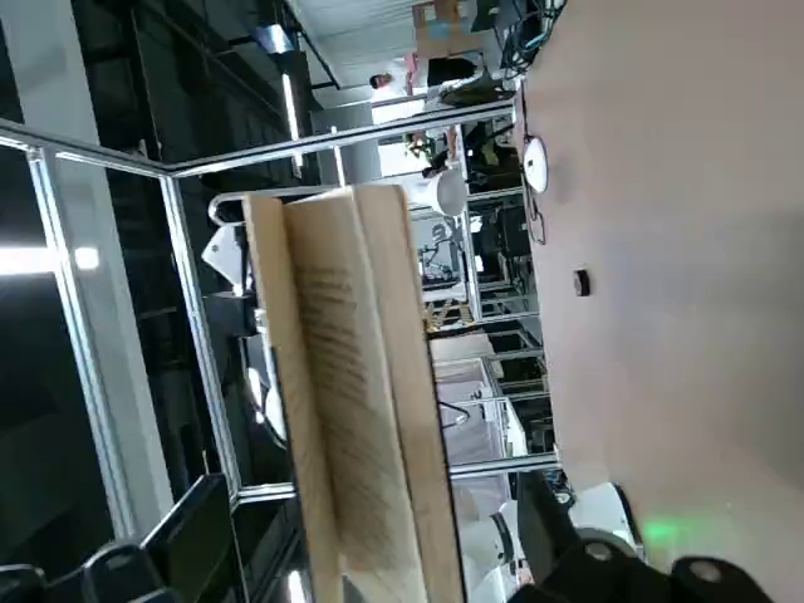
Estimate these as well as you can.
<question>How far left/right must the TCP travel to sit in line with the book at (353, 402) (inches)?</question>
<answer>Left: 0.4 in</answer>
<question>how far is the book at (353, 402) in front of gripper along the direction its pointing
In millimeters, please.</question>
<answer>31 mm</answer>
